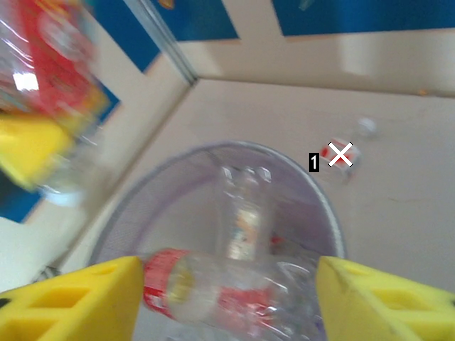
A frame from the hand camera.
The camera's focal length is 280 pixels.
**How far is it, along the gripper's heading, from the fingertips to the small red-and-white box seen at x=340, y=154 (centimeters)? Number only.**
37.5

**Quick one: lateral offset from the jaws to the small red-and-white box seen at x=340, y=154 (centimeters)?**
19.1 to the right

